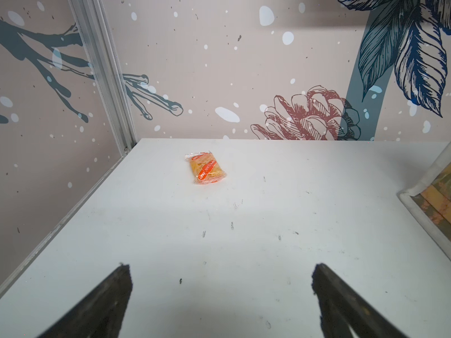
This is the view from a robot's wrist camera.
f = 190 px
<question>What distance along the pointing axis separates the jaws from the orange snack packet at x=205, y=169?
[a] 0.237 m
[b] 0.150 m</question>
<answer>a</answer>
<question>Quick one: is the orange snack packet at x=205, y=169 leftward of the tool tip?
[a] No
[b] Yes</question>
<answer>b</answer>
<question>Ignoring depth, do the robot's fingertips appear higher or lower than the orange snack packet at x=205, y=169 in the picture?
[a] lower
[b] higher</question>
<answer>a</answer>
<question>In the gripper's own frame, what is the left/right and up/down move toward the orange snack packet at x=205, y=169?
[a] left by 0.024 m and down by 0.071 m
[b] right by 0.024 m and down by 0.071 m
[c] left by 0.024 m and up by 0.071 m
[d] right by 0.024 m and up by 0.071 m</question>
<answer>a</answer>
